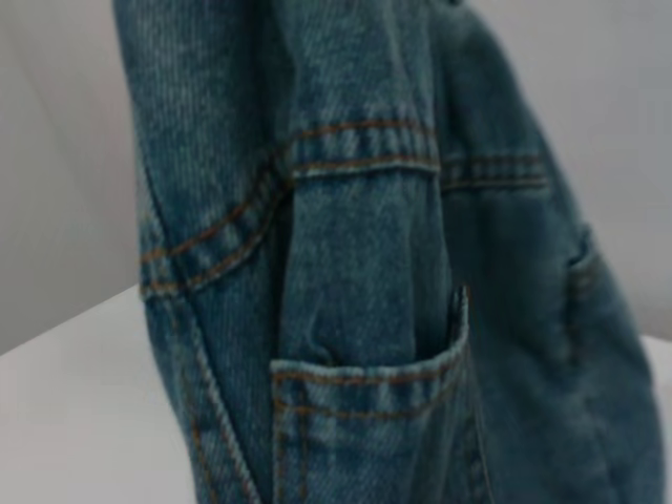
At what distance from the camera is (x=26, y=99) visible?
0.737 meters

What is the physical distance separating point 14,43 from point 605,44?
0.646m

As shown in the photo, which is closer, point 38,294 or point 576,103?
point 576,103

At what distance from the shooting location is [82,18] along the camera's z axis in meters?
0.651

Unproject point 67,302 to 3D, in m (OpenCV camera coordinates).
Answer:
(-0.341, 0.061, 0.795)

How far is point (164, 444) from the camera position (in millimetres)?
416

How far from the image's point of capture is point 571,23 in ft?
1.149

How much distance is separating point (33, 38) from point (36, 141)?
115 mm

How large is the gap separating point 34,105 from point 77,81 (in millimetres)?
71

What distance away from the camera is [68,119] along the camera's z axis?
2.486ft

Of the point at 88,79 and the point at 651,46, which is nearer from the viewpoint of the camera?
the point at 651,46

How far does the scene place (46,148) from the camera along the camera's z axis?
0.762 m

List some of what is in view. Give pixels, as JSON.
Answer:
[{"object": "patch pocket", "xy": [368, 420]}]

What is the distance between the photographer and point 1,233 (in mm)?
734

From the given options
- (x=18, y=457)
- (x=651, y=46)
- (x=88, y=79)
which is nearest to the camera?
(x=651, y=46)

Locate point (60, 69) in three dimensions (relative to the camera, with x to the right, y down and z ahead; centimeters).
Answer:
(-31.9, -20.8, 72.5)

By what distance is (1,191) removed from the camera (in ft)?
2.391

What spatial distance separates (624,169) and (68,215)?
2.141 ft
